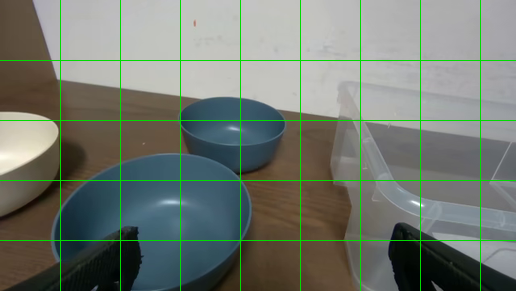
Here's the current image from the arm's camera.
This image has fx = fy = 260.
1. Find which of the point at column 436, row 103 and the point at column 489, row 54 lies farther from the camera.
The point at column 489, row 54.
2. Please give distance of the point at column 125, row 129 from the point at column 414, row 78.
22.9in.
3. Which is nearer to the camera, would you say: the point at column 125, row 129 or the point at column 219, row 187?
The point at column 219, row 187.
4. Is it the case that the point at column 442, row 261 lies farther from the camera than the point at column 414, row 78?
No.
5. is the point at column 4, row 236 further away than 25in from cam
No.
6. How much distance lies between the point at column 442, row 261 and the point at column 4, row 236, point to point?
14.7in.
